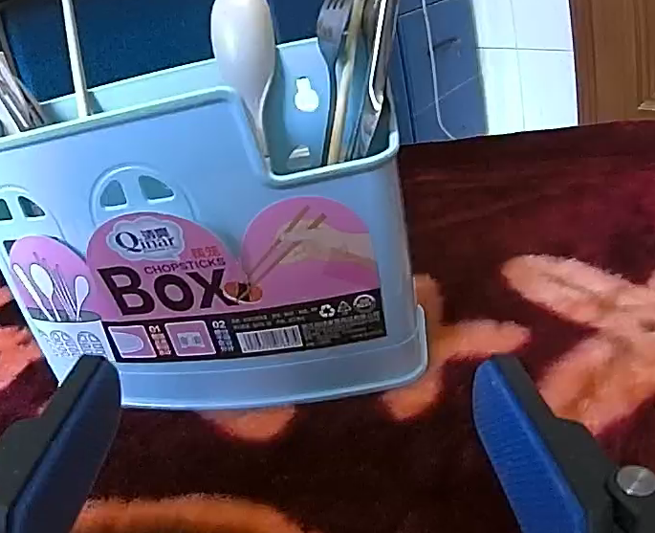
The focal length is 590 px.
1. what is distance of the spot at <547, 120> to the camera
1557 millimeters
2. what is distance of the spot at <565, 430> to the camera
92 millimeters
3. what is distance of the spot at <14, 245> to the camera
232 millimeters
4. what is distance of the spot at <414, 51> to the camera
1316 millimeters
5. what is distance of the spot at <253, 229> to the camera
215 millimeters
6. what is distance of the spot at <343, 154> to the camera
227 millimeters
